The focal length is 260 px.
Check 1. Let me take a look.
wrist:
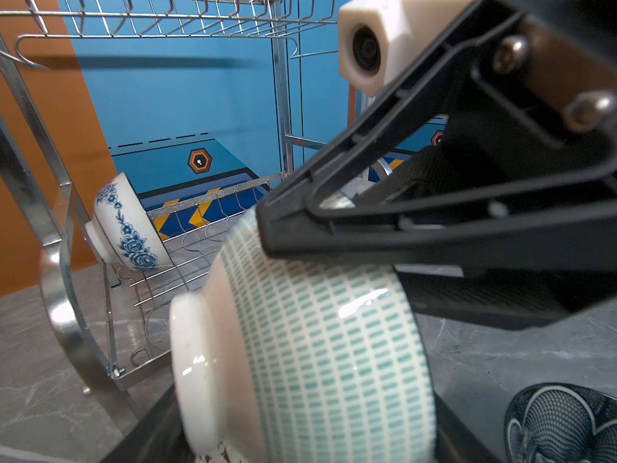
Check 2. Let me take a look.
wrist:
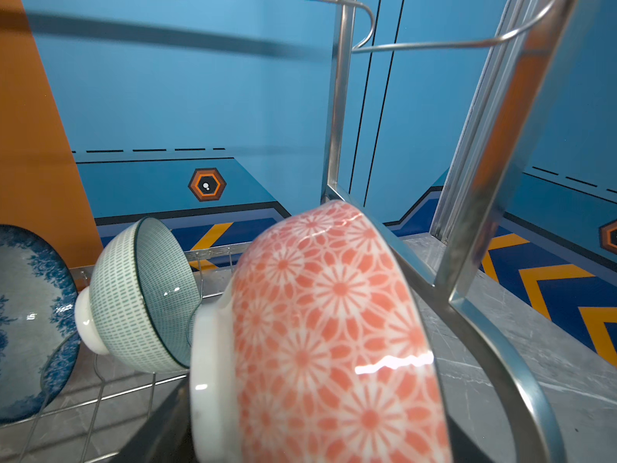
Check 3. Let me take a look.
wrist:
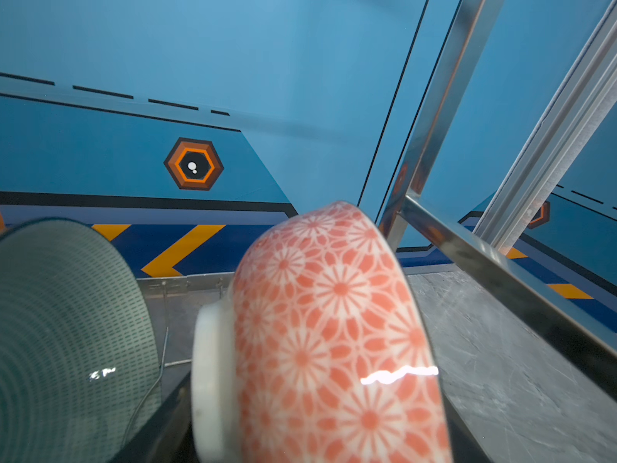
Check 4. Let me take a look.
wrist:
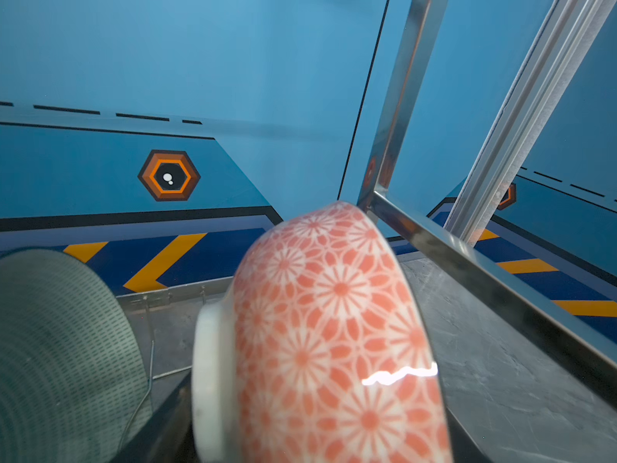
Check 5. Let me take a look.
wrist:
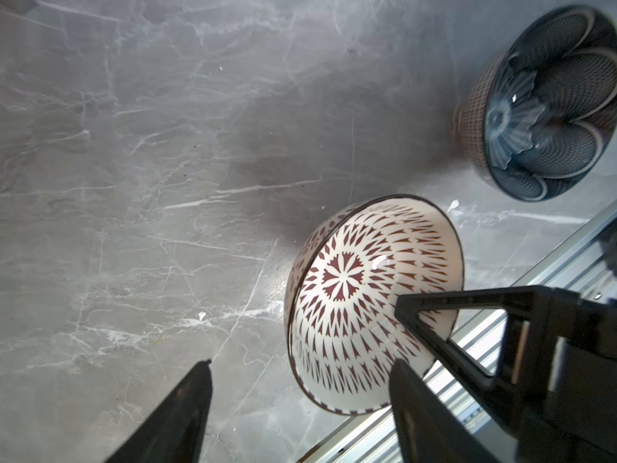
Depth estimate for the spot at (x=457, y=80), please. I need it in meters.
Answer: About 0.218 m.
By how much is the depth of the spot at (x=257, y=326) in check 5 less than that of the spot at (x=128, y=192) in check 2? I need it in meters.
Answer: 0.074 m.
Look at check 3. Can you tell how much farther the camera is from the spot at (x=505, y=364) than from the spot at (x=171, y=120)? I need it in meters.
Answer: About 0.077 m.
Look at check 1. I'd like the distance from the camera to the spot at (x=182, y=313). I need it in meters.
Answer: About 0.071 m.
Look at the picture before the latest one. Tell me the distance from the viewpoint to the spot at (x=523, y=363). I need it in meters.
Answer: About 0.281 m.
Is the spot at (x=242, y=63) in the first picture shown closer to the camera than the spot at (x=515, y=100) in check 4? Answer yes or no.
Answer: No.
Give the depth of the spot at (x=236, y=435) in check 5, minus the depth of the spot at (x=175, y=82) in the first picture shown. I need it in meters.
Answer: -0.158 m.
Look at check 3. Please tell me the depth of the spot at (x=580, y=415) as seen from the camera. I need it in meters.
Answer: About 0.251 m.
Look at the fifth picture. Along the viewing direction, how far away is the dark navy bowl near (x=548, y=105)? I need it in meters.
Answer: About 0.214 m.
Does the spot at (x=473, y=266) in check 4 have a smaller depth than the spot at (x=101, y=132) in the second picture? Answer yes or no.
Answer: Yes.
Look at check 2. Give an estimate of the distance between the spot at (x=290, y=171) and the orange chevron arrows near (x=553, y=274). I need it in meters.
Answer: About 0.427 m.
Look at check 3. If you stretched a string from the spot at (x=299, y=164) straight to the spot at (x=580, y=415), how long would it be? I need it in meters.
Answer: About 0.348 m.
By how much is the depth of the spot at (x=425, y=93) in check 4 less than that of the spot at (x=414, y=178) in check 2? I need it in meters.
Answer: 0.176 m.
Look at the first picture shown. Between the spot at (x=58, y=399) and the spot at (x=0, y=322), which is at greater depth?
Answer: The spot at (x=0, y=322).
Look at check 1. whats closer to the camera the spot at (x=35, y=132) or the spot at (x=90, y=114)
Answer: The spot at (x=35, y=132).
